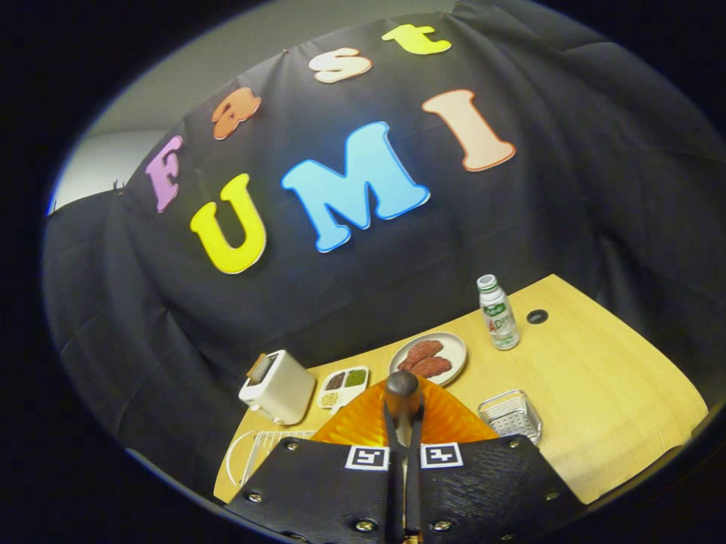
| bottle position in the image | (497, 312) |
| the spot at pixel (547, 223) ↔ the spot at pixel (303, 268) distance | 74.3 centimeters. |
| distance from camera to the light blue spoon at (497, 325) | No light blue spoon in this image. |
